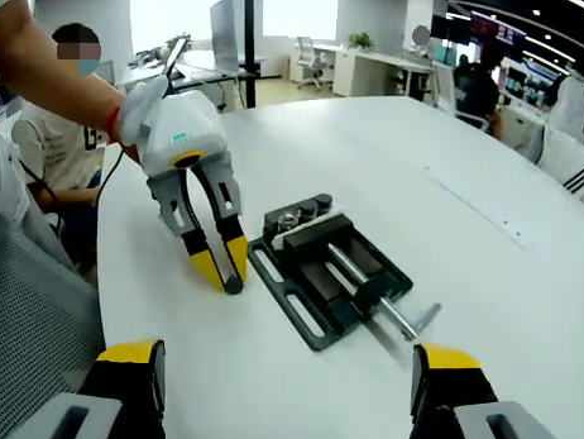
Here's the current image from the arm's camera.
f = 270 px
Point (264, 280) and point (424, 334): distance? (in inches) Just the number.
7.0
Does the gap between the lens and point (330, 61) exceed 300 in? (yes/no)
No
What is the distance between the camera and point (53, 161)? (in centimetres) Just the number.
63.3
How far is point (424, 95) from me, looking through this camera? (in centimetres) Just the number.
353.8
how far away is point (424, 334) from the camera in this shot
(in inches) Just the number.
9.1
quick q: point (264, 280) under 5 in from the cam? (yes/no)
No
